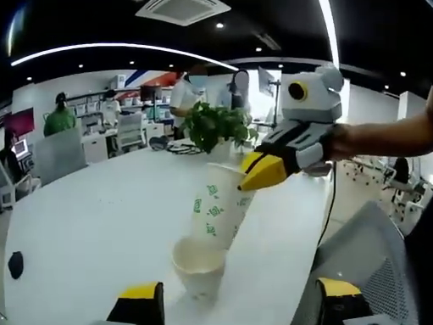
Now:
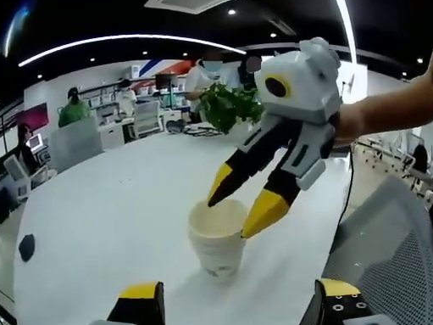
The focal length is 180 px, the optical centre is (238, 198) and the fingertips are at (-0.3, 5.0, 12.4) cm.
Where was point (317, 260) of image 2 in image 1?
[297, 279]
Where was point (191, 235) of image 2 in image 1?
[178, 267]
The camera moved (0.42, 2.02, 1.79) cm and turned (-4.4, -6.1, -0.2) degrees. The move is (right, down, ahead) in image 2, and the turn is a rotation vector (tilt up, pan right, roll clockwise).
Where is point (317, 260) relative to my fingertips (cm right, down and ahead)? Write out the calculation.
Same point in image 1: (297, 279)
Lens distortion: too large to triangulate
Depth ~ 28.2 cm
Right of the camera ~ 13.9 cm
Down from the camera ~ 10.8 cm
Offset = (right, down, depth) - fingertips = (13.9, 10.8, 28.2) - (-0.3, 5.0, 12.4) = (14.2, 5.8, 15.8) cm
Is that point where the fingertips would close? no
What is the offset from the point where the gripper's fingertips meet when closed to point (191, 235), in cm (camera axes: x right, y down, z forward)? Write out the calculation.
Same point in image 1: (178, 267)
Lens distortion: too large to triangulate
Depth ~ 19.6 cm
Right of the camera ~ -5.3 cm
Down from the camera ~ 4.2 cm
Offset = (right, down, depth) - fingertips = (-5.3, 4.2, 19.6) - (-0.3, 5.0, 12.4) = (-5.0, -0.8, 7.2) cm
Is that point where the fingertips would close? no
